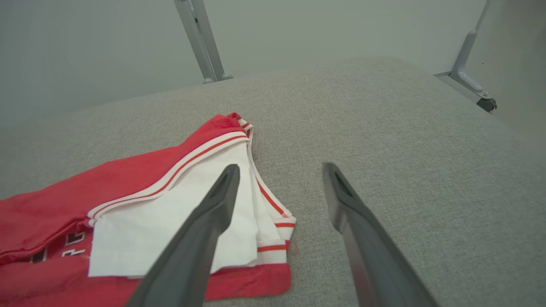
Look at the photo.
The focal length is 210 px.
the spot at pixel (75,41) minus the spot at pixel (268,85) depth (inches) ... 7
larger camera distance the spot at pixel (271,205) or the spot at pixel (184,103) ... spot at pixel (184,103)
range to the spot at pixel (347,158) (inches) ... 9
depth reading for the spot at pixel (312,169) (inches) ... 9
depth at the spot at pixel (411,80) (inches) ... 13
3D distance between the spot at pixel (347,158) and the spot at pixel (75,41) (inches) ... 30
true distance the spot at pixel (312,169) to the spot at pixel (184,103) (inches) ... 10
